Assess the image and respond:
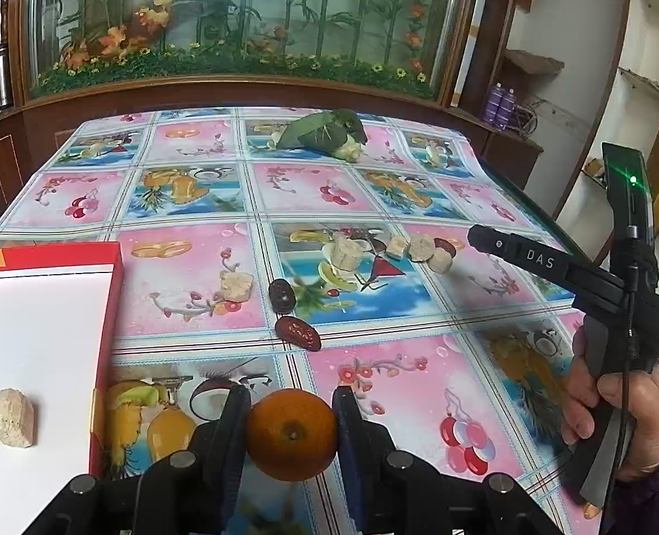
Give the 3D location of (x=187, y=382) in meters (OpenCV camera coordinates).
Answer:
(-0.084, 0.067, 0.181)

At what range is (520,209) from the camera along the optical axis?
534mm

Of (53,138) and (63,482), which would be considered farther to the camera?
(53,138)

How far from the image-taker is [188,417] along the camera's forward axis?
164mm

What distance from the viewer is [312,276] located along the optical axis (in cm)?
27.9

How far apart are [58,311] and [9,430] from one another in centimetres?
10.6

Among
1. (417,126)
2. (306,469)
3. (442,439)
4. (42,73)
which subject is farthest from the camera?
(42,73)

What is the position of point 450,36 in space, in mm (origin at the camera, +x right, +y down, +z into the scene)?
(574, -1063, 1227)

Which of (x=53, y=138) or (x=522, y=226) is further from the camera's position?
(x=53, y=138)

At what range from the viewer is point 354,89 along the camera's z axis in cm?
125.0

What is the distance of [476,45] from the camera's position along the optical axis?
1350mm

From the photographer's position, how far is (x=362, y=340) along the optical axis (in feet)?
0.77

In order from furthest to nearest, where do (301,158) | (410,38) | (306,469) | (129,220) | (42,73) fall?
(410,38) → (42,73) → (301,158) → (129,220) → (306,469)

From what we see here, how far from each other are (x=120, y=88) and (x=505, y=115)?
1627 mm

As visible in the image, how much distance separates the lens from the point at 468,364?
9.37 inches

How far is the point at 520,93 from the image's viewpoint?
55.59 inches

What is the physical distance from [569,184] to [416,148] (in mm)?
1016

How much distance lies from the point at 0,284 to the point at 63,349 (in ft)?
0.35

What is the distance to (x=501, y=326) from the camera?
281 millimetres

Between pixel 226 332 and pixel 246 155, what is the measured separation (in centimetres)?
31.4

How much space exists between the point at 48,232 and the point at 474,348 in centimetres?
40.9

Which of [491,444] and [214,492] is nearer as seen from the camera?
[214,492]

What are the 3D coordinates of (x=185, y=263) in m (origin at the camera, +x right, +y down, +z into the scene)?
(-0.117, -0.005, 0.260)
